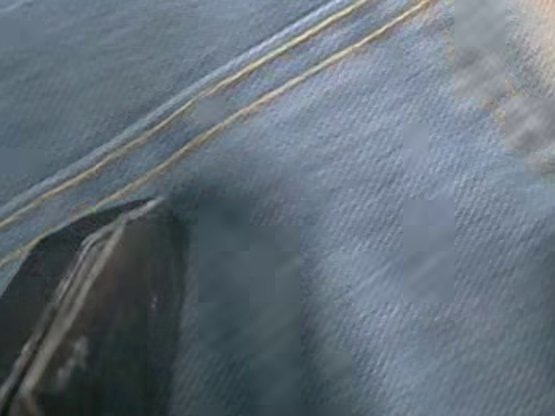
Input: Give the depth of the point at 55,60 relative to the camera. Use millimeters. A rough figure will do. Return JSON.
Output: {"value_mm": 105}
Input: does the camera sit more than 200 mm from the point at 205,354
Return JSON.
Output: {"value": false}
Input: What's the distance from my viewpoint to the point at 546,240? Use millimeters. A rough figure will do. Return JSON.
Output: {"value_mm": 93}
